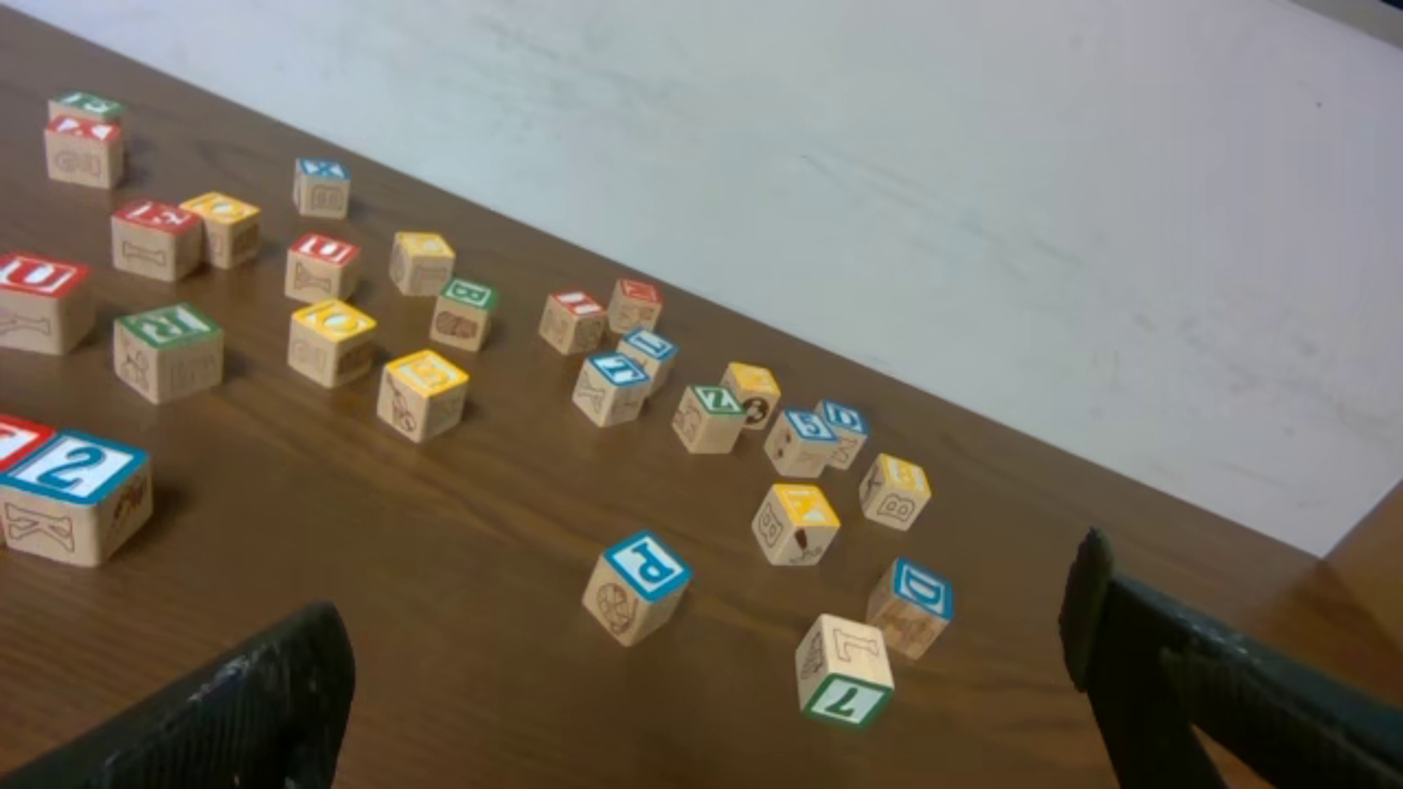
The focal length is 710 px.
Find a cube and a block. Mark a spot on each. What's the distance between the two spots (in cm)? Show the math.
Cube: at (47, 292), depth ≈ 30.0 cm
Block: at (636, 588), depth ≈ 28.3 cm
Difference across the image ≈ 28.0 cm
Depth difference = 30.0 - 28.3 = 1.7 cm
Straight-line distance = √(difference across the image² + depth difference²) = √(28.0² + 1.7²) = 28.1 cm
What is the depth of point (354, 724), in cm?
23.2
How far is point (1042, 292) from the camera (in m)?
0.574
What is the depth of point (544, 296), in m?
0.524
